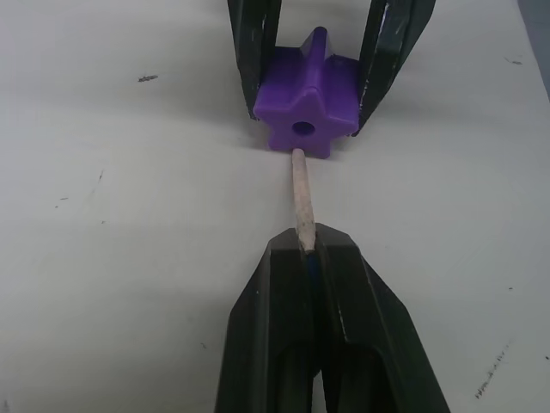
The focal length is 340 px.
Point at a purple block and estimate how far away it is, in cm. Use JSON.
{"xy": [308, 101], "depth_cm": 9.8}
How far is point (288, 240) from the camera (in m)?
0.082
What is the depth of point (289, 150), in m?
0.122
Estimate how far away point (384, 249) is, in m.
0.107
